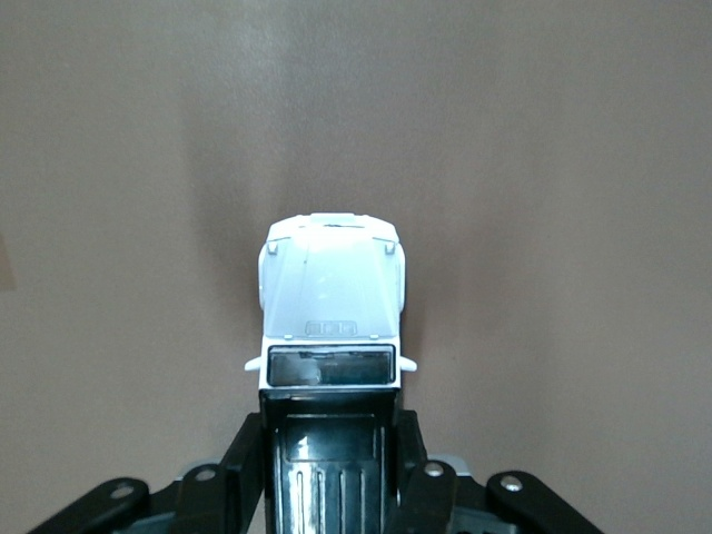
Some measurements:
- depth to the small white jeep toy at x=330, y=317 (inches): 5.6
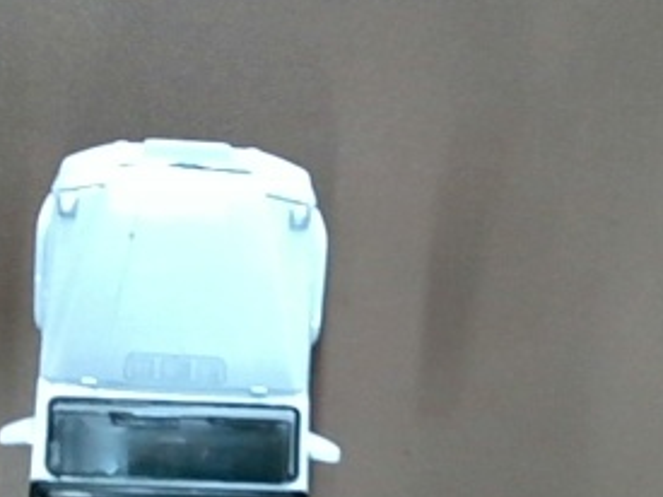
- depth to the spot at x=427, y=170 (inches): 7.4
